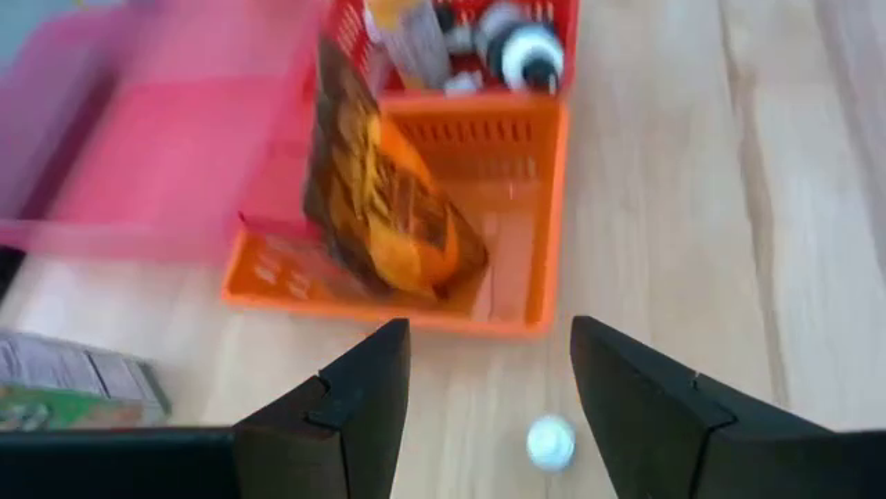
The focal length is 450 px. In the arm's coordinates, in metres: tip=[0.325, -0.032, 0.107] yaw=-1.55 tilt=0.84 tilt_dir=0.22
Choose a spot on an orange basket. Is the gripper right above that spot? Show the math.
Orange basket: at (490, 139)
Going straight down, the gripper lands at: (520, 403)
Gap right in the image ≈ -0.003 m
Gap up in the image ≈ 0.123 m
Image right, in the arm's axes = (cos(yaw), sin(yaw)) = (cos(-1.55), sin(-1.55)) = (0.021, -1.000)
Image up, in the arm's axes = (-sin(yaw), cos(yaw)) = (1.000, 0.021)
Move = gap right × image right + gap up × image up = -0.003 × (0.021, -1.000) + 0.123 × (1.000, 0.021) = (0.123, 0.006) m
Goal = tip + move = (0.325, -0.032) + (0.123, 0.006) = (0.448, -0.026) m
Length of the move = √(0.123² + 0.006²) = 0.123 m
Lined up (within 0.02 m)? 0.123 ≥ 0.02, so no
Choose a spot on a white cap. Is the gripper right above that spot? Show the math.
White cap: at (551, 434)
Going straight down, the gripper lands at: (520, 403)
Gap right in the image ≈ 0.013 m
Gap up in the image ≈ -0.015 m
Image right, in the arm's axes = (cos(yaw), sin(yaw)) = (cos(-1.55), sin(-1.55)) = (0.021, -1.000)
Image up, in the arm's axes = (-sin(yaw), cos(yaw)) = (1.000, 0.021)
Move = gap right × image right + gap up × image up = 0.013 × (0.021, -1.000) + (-0.015) × (1.000, 0.021) = (-0.015, -0.013) m
Goal = tip + move = (0.325, -0.032) + (-0.015, -0.013) = (0.310, -0.045) m
Length of the move = √((-0.015)² + (-0.013)²) = 0.01985 m
Lined up (within 0.02 m)? 0.01985 < 0.02, so yes
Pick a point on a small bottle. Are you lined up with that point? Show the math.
Small bottle: at (425, 61)
Going straight down, the gripper lands at: (520, 403)
Gap right in the image ≈ -0.039 m
Gap up in the image ≈ 0.190 m
Image right, in the arm's axes = (cos(yaw), sin(yaw)) = (cos(-1.55), sin(-1.55)) = (0.021, -1.000)
Image up, in the arm's axes = (-sin(yaw), cos(yaw)) = (1.000, 0.021)
Move = gap right × image right + gap up × image up = -0.039 × (0.021, -1.000) + 0.190 × (1.000, 0.021) = (0.189, 0.043) m
Goal = tip + move = (0.325, -0.032) + (0.189, 0.043) = (0.514, 0.011) m
Length of the move = √(0.189² + 0.043²) = 0.194 m
Lined up (within 0.02 m)? 0.194 ≥ 0.02, so no
